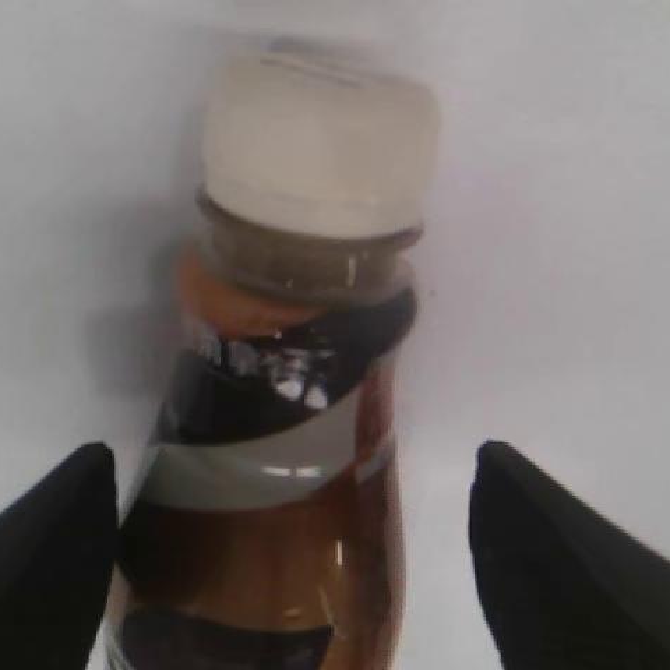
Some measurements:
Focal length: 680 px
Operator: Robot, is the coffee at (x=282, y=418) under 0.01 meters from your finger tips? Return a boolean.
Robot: false
